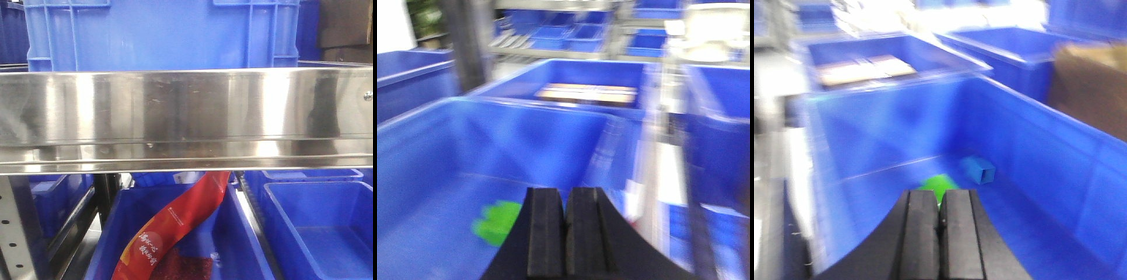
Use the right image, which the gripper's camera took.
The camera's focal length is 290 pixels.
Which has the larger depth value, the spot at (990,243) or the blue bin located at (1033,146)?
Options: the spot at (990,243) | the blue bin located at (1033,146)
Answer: the blue bin located at (1033,146)
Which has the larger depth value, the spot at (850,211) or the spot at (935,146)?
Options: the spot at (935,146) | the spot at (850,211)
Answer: the spot at (935,146)
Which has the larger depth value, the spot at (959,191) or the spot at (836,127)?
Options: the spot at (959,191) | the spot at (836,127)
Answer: the spot at (836,127)
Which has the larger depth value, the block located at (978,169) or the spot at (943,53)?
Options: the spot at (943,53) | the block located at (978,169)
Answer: the spot at (943,53)
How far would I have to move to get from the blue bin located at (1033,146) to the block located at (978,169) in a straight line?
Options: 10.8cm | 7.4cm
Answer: 10.8cm
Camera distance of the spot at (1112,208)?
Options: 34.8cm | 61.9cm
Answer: 34.8cm
